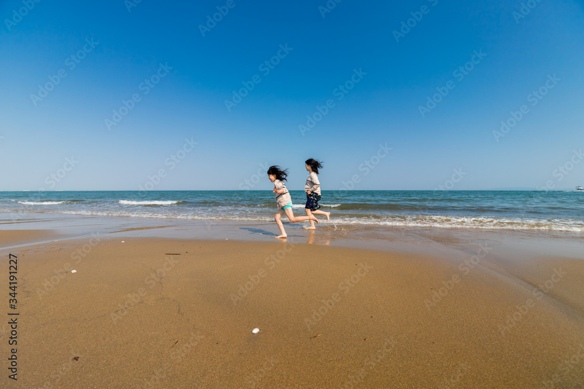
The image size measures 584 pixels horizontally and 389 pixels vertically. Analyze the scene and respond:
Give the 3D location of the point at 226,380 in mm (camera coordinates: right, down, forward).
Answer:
(-403, 1143, 1521)

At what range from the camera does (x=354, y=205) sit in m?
18.1

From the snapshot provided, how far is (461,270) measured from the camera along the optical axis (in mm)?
3635

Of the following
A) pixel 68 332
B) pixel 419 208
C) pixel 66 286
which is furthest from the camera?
pixel 419 208

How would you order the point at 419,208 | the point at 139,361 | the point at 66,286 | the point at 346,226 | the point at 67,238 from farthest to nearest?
the point at 419,208 > the point at 346,226 > the point at 67,238 > the point at 66,286 > the point at 139,361

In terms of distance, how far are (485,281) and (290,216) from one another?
169 inches

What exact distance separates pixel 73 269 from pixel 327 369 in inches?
148

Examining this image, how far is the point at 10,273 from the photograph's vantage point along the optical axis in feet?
10.9

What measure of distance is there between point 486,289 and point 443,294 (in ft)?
1.97

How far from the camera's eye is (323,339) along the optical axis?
76.1 inches

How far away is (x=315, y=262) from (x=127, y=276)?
2605mm

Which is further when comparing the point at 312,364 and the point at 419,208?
the point at 419,208

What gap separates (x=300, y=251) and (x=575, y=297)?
3563 millimetres

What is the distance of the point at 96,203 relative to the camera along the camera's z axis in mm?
22250

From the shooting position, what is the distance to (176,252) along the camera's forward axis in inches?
179

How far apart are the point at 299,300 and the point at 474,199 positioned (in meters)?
30.8

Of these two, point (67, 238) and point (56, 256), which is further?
point (67, 238)

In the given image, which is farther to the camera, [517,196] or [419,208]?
[517,196]

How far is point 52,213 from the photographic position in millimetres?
14070

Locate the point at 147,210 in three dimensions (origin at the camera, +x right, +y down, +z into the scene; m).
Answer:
(-8.98, 0.98, 15.40)

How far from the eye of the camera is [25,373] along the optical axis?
1.54m

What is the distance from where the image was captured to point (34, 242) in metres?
5.62

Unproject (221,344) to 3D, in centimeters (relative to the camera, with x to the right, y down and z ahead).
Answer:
(-52, 112, 184)
